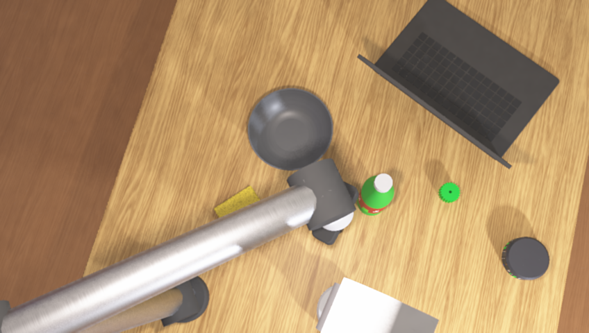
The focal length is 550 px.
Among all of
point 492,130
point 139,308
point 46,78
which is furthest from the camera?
point 46,78

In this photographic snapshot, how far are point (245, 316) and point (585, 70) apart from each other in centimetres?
89.9

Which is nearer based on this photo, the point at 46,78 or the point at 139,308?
the point at 139,308

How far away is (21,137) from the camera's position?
1.95 m

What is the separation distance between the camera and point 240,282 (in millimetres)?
1144

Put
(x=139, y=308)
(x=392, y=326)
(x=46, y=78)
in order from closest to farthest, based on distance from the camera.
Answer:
(x=392, y=326)
(x=139, y=308)
(x=46, y=78)

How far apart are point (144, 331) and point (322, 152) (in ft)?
1.70

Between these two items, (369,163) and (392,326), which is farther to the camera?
(369,163)

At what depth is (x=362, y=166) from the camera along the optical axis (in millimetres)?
1183

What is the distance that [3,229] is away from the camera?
1881mm

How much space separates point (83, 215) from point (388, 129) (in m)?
1.17

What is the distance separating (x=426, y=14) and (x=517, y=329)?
69.5cm

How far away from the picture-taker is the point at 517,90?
3.902 ft

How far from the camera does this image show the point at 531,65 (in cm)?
119.9

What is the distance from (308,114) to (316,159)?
118mm

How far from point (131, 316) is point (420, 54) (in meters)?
0.80

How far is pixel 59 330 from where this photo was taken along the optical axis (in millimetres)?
620

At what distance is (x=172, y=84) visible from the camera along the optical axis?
48.83 inches

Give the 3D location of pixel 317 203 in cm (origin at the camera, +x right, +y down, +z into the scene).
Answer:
(3.3, 5.2, 77.4)

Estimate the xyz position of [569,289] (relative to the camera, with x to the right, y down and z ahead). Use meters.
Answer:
(0.874, 0.391, 1.759)

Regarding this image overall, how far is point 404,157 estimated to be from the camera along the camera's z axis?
46.56 inches

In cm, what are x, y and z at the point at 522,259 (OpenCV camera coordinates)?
(45.1, 18.5, 109.4)
